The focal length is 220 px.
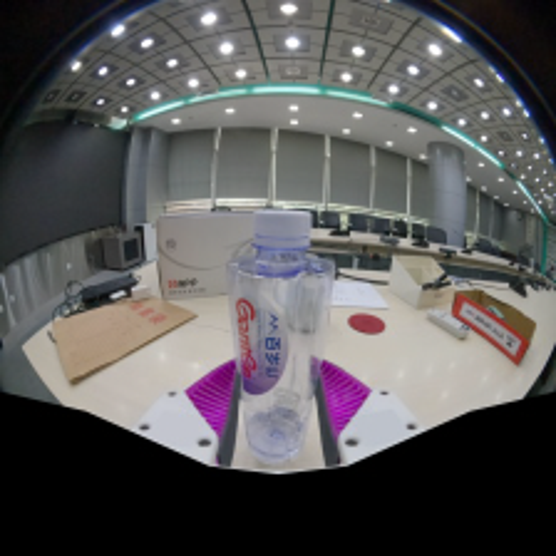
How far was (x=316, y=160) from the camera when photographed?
4.88 m

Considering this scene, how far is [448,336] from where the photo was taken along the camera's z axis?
38.3 cm

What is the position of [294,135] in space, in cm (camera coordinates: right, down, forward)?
(37.1, -356.7, 461.6)

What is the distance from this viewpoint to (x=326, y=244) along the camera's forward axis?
183.9cm

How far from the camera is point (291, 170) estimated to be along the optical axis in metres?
4.91

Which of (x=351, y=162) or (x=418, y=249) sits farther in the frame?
(x=351, y=162)

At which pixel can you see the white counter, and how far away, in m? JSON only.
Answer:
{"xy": [398, 361], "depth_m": 0.327}

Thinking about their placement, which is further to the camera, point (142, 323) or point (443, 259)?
point (443, 259)

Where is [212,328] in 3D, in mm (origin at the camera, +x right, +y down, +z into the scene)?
(-137, 106, 419)

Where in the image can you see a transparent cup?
(309, 299)

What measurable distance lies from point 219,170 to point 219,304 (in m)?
5.14

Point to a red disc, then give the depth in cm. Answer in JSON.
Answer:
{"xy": [368, 321], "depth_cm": 47.1}

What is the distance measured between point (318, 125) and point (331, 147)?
91.9 cm

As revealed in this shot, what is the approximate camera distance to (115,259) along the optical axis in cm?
304.3

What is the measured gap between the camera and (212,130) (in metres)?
4.33

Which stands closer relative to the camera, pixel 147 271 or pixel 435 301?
pixel 435 301

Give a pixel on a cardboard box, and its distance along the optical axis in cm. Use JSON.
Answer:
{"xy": [110, 328], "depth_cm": 35.2}

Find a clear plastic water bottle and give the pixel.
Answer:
(274, 336)

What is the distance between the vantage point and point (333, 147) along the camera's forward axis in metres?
4.80

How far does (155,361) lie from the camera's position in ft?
0.98

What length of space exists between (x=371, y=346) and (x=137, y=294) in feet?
1.91

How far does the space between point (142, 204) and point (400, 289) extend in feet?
16.01
